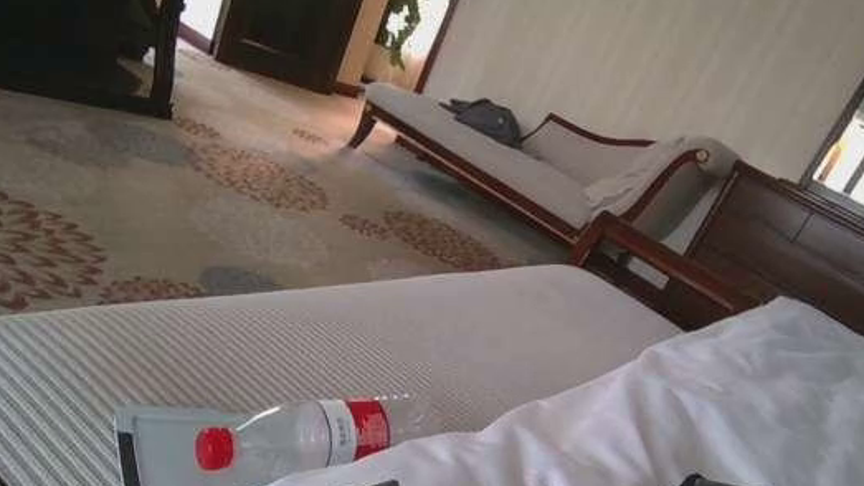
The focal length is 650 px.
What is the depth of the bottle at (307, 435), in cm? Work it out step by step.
Actual size ≈ 19.5 cm
Edges: (197, 463), (420, 407)
Size in pixels = √((420 - 197)² + (463 - 407)²) = 230 px
Distance = focal length · actual size / size in pixels = 650 · 19.5 / 230 = 55.1 cm
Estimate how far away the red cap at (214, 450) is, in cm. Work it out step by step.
Actual size ≈ 3.0 cm
Edges: (214, 428), (214, 470)
Size in pixels = 470 - 428 = 42 px
Distance = focal length · actual size / size in pixels = 650 · 3.0 / 42 = 46.4 cm
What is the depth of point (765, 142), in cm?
320.3
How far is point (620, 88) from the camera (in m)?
3.50
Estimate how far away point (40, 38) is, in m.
2.29
